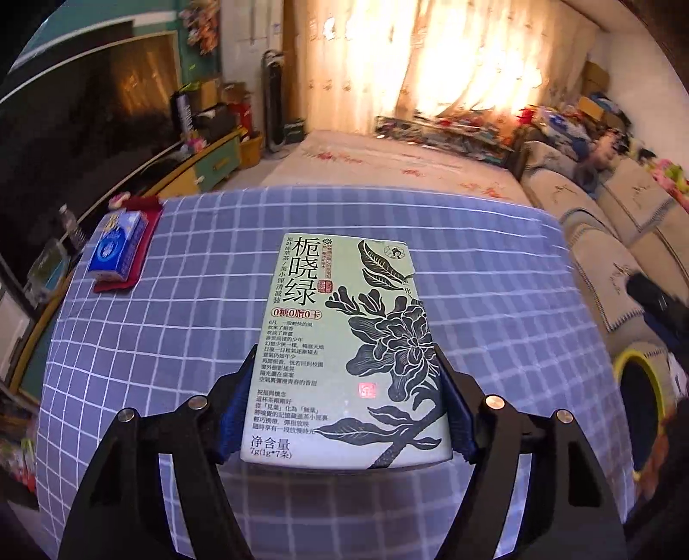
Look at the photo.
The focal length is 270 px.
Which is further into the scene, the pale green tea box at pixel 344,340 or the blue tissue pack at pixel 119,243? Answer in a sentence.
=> Out of the pale green tea box at pixel 344,340 and the blue tissue pack at pixel 119,243, the one further from the camera is the blue tissue pack.
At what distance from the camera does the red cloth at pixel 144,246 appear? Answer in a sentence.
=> The red cloth at pixel 144,246 is at a depth of 212 millimetres.
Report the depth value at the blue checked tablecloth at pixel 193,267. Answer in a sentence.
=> From the lens, the blue checked tablecloth at pixel 193,267 is about 209 millimetres away.
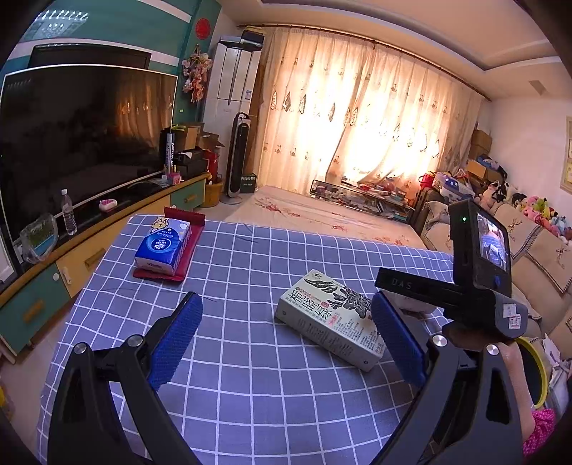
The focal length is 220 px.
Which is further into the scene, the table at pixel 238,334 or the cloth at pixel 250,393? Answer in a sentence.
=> Out of the table at pixel 238,334 and the cloth at pixel 250,393, the one further from the camera is the table.
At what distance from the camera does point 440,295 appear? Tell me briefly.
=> Point 440,295 is at a depth of 143 millimetres.
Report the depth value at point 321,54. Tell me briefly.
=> From the lens, point 321,54 is about 1967 millimetres away.
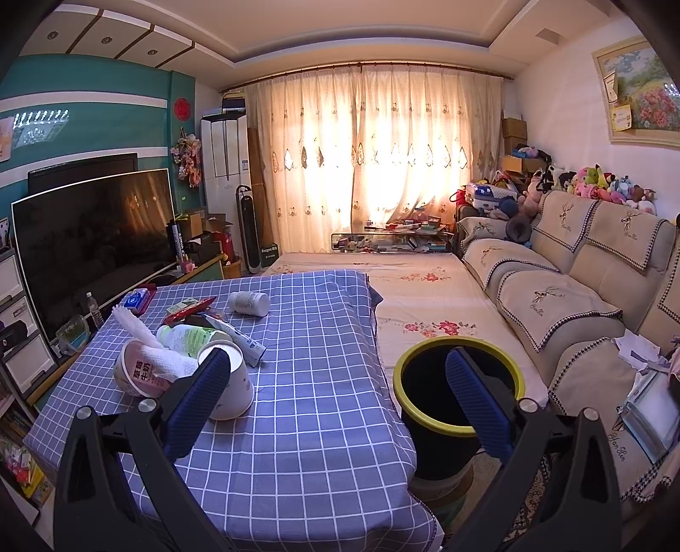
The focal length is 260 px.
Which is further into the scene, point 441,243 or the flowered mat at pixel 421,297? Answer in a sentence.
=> Out of point 441,243 and the flowered mat at pixel 421,297, the one further from the camera is point 441,243.
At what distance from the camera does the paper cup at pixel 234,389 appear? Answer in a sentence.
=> The paper cup at pixel 234,389 is at a depth of 263 millimetres.
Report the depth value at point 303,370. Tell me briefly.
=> From the lens, point 303,370 is about 363 millimetres away.
